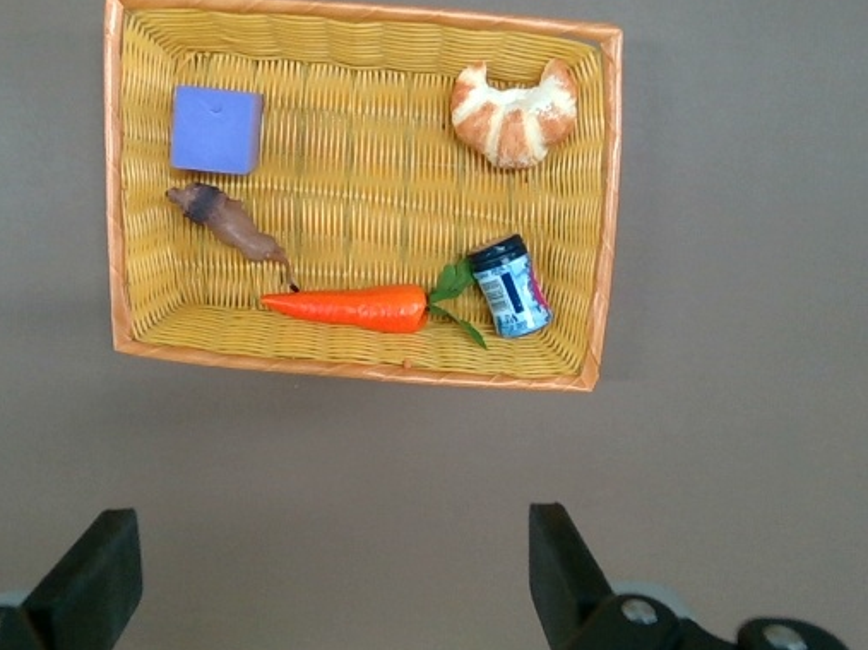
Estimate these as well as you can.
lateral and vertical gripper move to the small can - Right: 0.114 m / up: 0.018 m
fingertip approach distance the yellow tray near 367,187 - 0.422 m
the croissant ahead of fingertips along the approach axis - 0.368 m
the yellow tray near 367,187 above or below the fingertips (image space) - Above
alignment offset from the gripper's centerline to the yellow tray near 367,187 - Right: 0.003 m / up: 0.087 m
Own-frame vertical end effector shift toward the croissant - Up
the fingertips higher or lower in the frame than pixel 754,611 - Higher
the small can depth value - 0.534 m
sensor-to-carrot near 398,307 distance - 0.555 m
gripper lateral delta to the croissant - Right: 0.116 m
